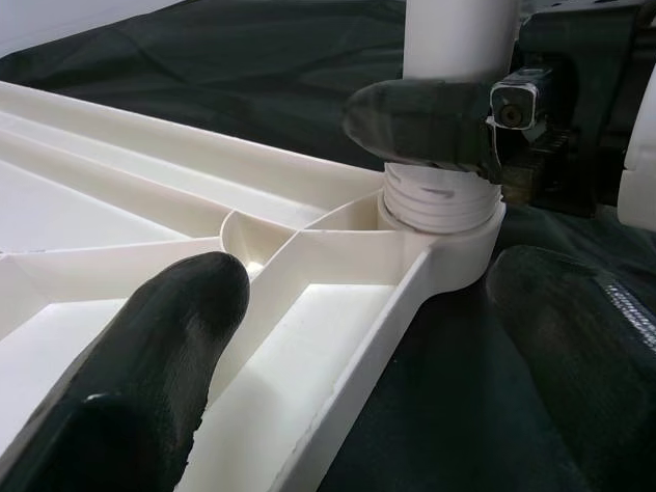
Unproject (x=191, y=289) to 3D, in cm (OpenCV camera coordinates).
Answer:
(-2.5, 0.8, 7.7)

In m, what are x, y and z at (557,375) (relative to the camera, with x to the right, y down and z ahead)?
(0.040, 0.023, 0.073)

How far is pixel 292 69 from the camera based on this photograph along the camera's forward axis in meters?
0.380

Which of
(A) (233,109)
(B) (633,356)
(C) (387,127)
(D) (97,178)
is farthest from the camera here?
(A) (233,109)

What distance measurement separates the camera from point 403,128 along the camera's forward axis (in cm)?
12.1

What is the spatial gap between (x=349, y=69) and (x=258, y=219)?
0.797ft

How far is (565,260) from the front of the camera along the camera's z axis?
0.268 ft

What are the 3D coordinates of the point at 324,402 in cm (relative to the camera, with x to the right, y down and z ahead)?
(-0.1, 4.5, 12.2)

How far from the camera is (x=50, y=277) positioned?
6.87 inches

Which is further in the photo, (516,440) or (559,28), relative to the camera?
(516,440)

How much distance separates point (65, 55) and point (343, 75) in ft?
0.933

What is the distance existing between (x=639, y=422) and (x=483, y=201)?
0.101 m

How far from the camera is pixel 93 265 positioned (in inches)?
6.71

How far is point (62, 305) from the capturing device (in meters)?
0.182

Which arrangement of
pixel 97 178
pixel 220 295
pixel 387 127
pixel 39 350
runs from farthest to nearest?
pixel 97 178
pixel 39 350
pixel 387 127
pixel 220 295

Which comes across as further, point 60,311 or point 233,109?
point 233,109

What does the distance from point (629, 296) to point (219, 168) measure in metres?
0.202

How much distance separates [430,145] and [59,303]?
0.549 ft

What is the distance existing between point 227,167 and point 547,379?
0.621ft

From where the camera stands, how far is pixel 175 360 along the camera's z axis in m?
0.065

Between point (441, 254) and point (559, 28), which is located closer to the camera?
point (559, 28)

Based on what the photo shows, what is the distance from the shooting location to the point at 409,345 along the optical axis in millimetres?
169

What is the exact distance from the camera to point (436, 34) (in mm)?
118
